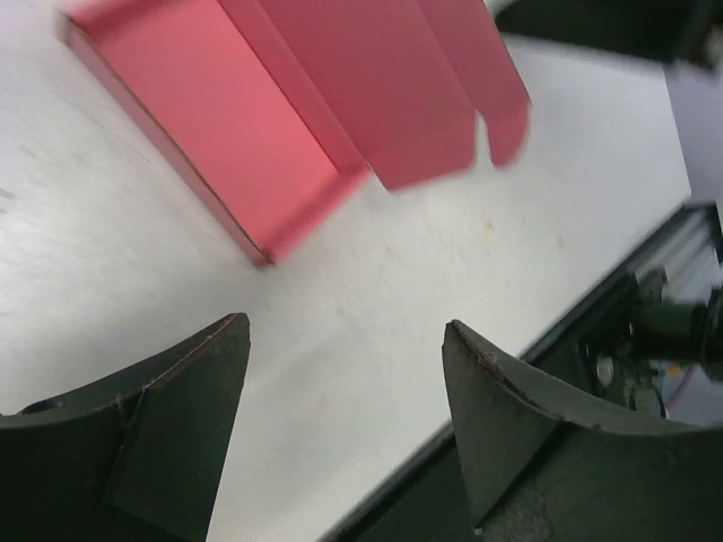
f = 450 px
**Question:** Tell me which of the spot at 229,28 and the spot at 711,226 is more distant from the lens.
**Answer:** spot at 711,226

**Question:** Tell me which of the spot at 275,226 and the spot at 621,112 is more distant from the lens.
**Answer:** spot at 621,112

**Question:** Tell me which of the spot at 115,490 and the spot at 410,176 is more distant from the lens.
**Answer:** spot at 410,176

**Question:** What's the range from the camera to the spot at 349,218? Answer in cm. Number only.
**Answer:** 26.4

**Question:** Q: distance between the spot at 621,112 and the spot at 275,226? Answer in cm. Number only.
**Answer:** 44.3

